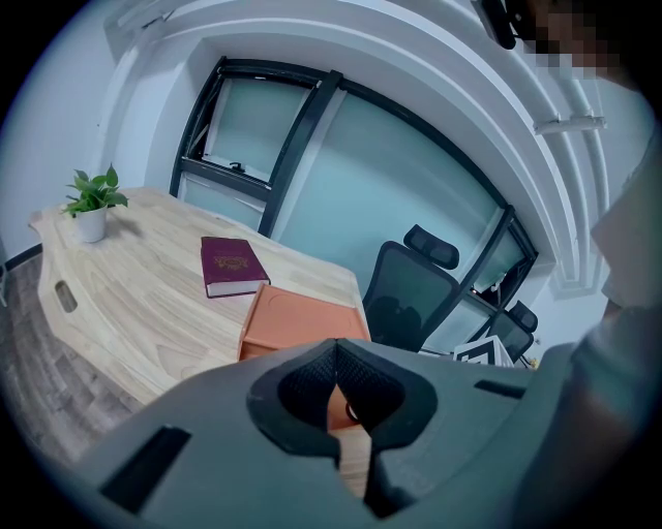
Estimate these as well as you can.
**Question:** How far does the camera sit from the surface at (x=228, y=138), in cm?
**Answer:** 90.5 cm.

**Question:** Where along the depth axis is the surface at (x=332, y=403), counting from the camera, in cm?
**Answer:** Its depth is about 22.3 cm.

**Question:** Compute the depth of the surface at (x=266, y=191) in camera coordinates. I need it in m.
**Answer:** The depth is 0.911 m.

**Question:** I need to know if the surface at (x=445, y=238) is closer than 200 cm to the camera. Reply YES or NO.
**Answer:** YES

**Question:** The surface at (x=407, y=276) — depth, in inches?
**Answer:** The camera is 31.5 in from the surface at (x=407, y=276).

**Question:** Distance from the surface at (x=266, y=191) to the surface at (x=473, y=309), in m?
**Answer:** Approximately 2.301 m.

